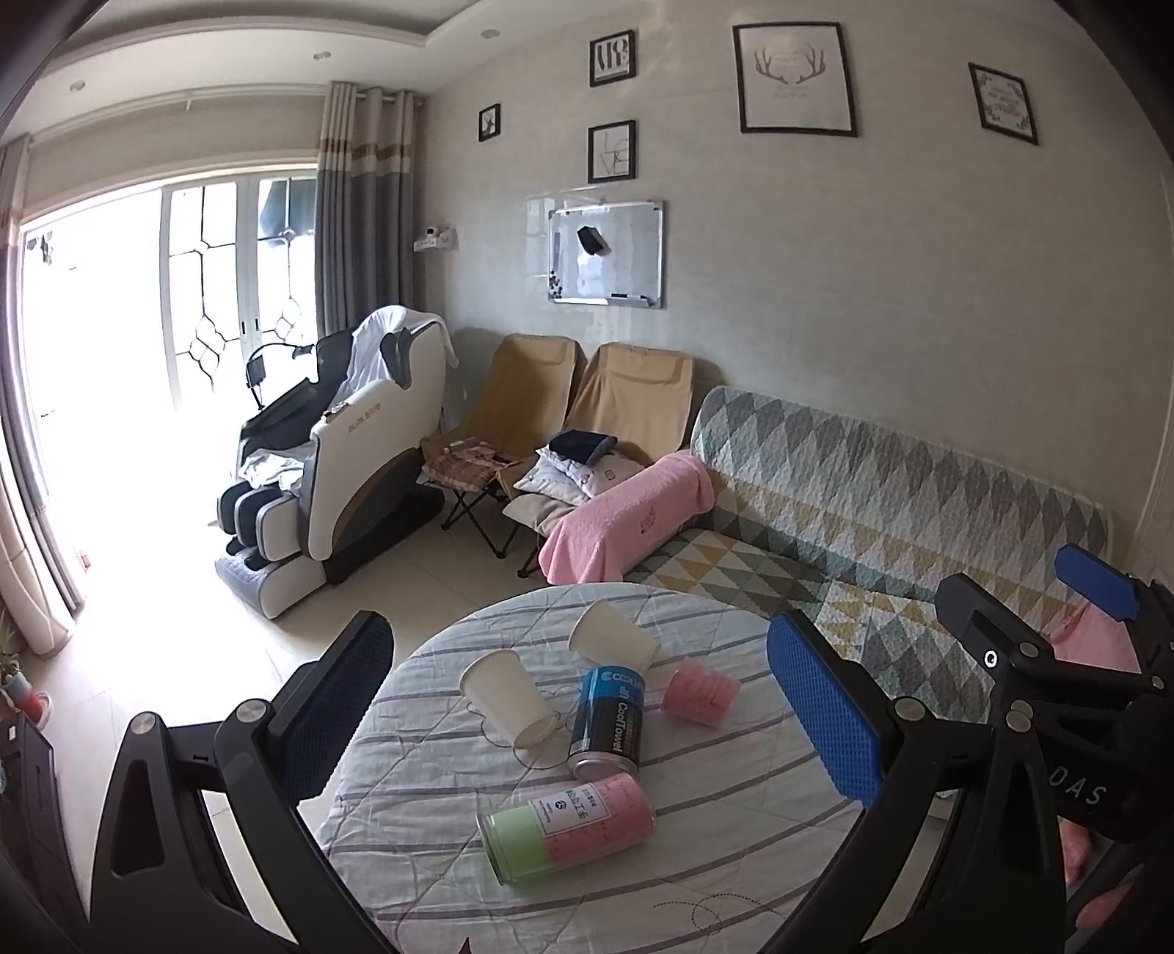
### Grasp planning: width of the pink towel at (621, 525)?
213 millimeters

### Depth check: which is nearer the camera, the striped cloth at (752, 820) or the small pink cup at (698, 693)?
the striped cloth

### Which is closer: the blue can, the pink towel at (621, 525)?
the blue can

### I'm wondering how far the pink towel at (621, 525) is from the white paper cup at (495, 684).
769 millimeters

